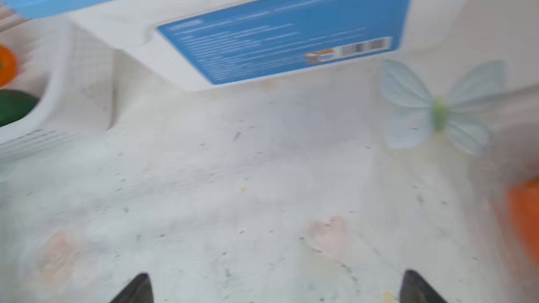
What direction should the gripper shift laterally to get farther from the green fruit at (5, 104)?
Right.

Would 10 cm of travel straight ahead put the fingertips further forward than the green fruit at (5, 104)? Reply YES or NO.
NO.

